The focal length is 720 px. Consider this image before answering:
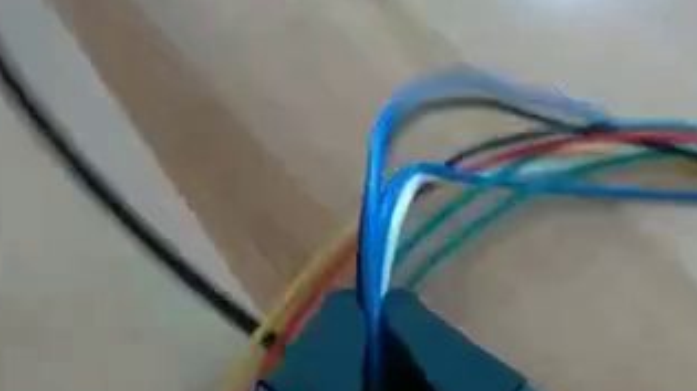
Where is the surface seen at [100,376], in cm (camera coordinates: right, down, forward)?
(-5.3, 3.9, 15.1)

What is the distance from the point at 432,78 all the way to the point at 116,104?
0.269ft

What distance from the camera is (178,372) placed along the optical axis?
15.2 cm

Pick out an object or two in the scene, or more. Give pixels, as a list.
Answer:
- cables [501, 157]

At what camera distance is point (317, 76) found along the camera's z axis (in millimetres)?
188

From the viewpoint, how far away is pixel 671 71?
192 millimetres

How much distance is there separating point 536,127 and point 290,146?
0.062 meters

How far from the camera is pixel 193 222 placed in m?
0.168

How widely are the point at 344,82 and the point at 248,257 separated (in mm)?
54

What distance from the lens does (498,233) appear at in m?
0.169

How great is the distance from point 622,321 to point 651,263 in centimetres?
1.6

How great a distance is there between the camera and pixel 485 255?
16.6 centimetres

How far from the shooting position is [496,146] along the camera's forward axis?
180mm

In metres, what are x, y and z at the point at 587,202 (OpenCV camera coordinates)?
(0.057, 0.002, 0.173)

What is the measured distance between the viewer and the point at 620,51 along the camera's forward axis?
0.639ft
